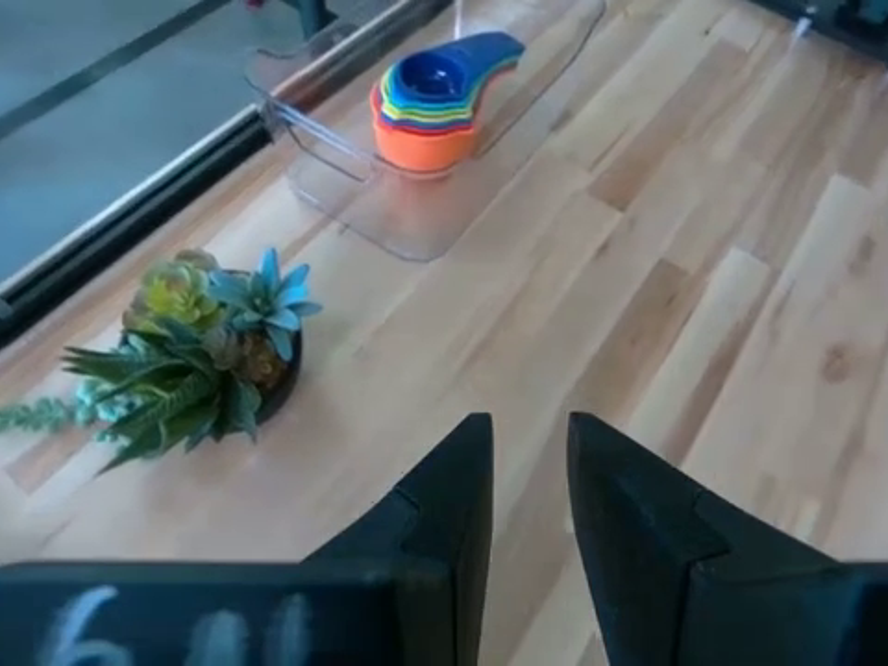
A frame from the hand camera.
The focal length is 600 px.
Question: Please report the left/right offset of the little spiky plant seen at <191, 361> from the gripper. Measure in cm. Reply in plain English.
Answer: The sideways correction needed to align the end effector with the little spiky plant seen at <191, 361> is 15.1 cm to the left.

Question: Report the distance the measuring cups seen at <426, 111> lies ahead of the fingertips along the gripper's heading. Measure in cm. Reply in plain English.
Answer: The gripper's remaining advance to be level with the measuring cups seen at <426, 111> is 36.8 cm.

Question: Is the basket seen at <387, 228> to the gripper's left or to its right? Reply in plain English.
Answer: To bring the tool in line with the basket seen at <387, 228>, nudge it left.

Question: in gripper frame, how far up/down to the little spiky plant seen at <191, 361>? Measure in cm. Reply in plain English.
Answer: The TCP, moving up or down in the gripper's frame to center on the little spiky plant seen at <191, 361>, needs to go 5.4 cm down.

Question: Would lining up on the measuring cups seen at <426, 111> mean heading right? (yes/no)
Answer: no

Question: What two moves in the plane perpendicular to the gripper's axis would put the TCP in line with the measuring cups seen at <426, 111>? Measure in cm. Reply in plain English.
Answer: In gripper coordinates, pointing the fingers straight at the measuring cups seen at <426, 111> calls for a shift of 5.1 cm to the left and 6.2 cm up.

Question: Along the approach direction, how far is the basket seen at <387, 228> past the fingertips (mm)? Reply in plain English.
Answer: Ignoring sideways offset, the basket seen at <387, 228> is ahead of the fingertips along the tool axis by 373 mm.

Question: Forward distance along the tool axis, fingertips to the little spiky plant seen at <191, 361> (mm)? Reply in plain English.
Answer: The remaining forward travel before the fingers are even with the little spiky plant seen at <191, 361> is 170 mm.

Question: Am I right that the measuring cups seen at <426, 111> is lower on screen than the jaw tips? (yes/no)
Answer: No.

